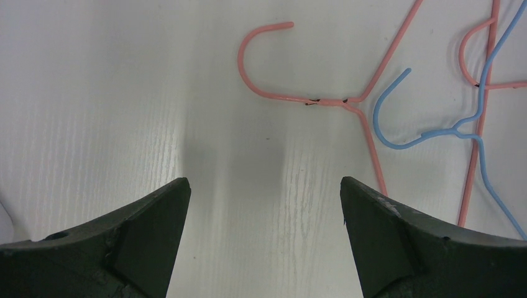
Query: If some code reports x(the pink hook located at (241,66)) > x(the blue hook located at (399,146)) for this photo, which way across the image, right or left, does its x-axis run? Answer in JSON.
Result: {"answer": "left"}
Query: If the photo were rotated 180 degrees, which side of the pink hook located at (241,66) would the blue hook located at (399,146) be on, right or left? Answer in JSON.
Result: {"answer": "left"}
